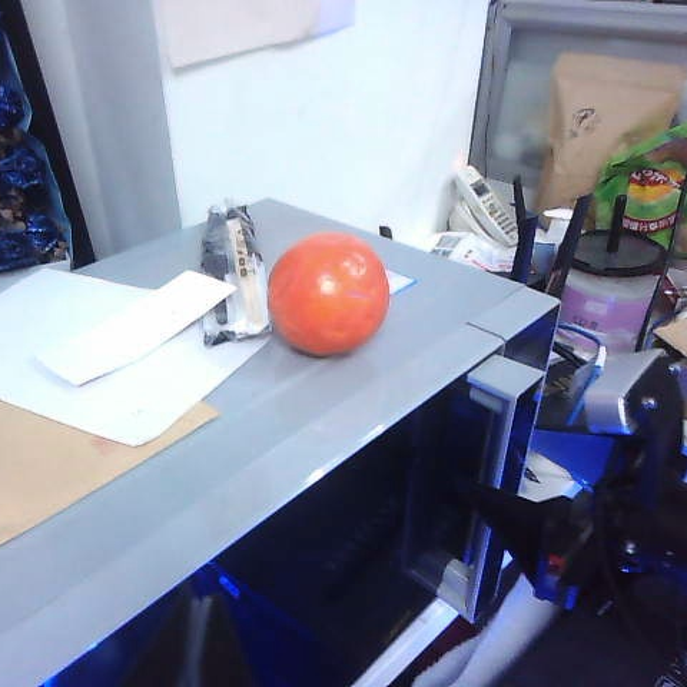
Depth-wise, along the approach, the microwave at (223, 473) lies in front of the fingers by 200 mm.
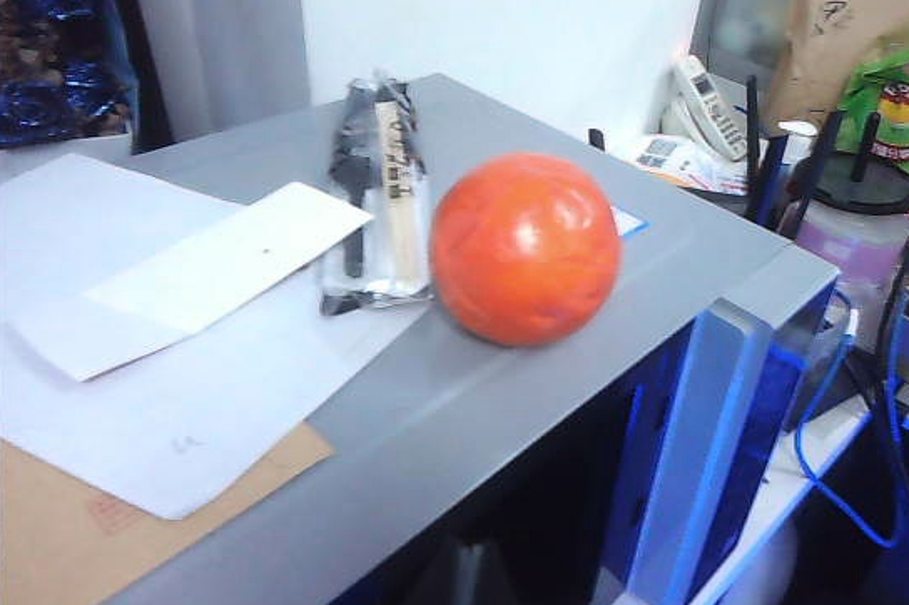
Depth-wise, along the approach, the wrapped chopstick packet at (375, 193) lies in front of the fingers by 281 mm.
